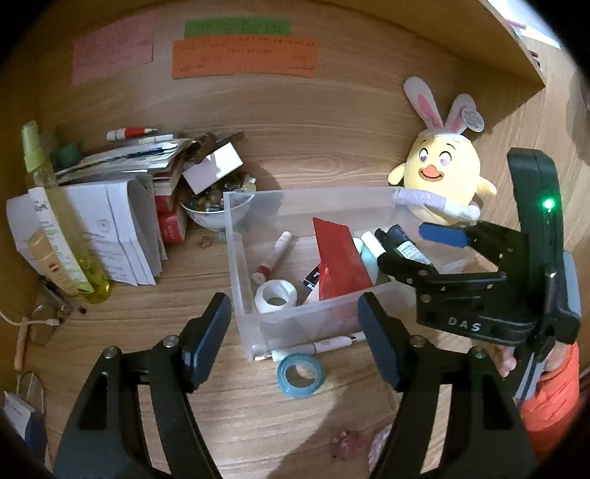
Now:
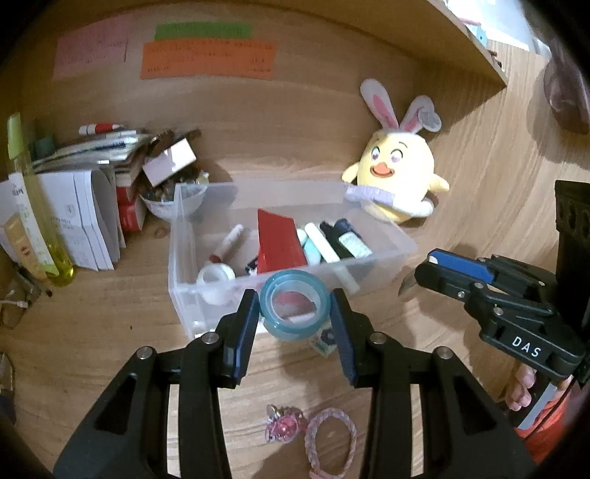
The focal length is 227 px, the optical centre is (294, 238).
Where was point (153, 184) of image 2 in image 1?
[196, 192]
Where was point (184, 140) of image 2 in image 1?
[229, 144]
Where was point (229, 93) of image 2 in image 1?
[272, 92]
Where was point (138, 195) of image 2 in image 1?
[179, 203]
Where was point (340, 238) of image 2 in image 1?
[398, 248]
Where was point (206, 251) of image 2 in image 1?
[255, 262]
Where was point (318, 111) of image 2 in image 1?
[363, 110]
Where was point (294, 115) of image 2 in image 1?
[340, 115]
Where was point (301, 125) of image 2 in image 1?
[347, 126]
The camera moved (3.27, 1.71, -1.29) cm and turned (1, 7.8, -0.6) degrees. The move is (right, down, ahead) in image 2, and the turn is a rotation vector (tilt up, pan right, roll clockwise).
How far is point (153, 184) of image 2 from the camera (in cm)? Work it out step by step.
In image 1: (196, 192)
Lens distortion: too large to triangulate
Depth: about 25.6 cm
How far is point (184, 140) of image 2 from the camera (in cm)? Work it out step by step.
In image 1: (229, 144)
Lens distortion: too large to triangulate
Depth: about 25.5 cm
